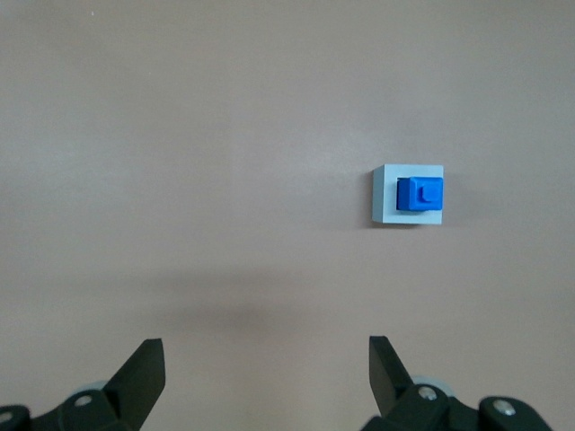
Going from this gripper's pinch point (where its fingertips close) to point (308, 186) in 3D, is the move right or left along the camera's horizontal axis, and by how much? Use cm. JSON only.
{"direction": "right", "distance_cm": 4.0}

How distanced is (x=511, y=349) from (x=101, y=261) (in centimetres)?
75.2

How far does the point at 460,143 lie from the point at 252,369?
54.5cm

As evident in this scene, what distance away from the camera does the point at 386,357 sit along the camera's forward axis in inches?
4.68

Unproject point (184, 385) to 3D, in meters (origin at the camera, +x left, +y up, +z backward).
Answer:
(0.193, -0.307, -0.622)

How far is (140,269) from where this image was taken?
616mm

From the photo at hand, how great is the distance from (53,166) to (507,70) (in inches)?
32.14

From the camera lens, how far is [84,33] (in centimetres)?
60.2

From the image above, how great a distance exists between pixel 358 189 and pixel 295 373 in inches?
13.71

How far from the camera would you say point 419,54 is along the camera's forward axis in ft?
1.96

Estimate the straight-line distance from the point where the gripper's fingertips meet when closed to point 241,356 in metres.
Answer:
0.51

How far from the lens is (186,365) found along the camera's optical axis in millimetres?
620

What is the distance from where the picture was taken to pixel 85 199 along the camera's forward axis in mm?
613

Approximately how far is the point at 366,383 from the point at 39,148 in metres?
0.72

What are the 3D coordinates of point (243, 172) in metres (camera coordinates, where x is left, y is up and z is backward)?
(0.085, 0.076, -0.608)

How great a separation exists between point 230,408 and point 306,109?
1.808 ft

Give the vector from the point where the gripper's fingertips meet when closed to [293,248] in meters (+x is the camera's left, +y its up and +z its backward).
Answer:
(-0.013, -0.004, -0.457)

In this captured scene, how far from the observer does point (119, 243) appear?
615mm

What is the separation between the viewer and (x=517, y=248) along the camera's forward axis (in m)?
0.61

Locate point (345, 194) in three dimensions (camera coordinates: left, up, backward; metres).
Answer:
(-0.094, 0.038, -0.608)

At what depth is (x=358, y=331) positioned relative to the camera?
2.019ft

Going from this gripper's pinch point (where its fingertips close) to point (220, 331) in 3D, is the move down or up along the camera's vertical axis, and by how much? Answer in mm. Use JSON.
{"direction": "down", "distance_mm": 154}
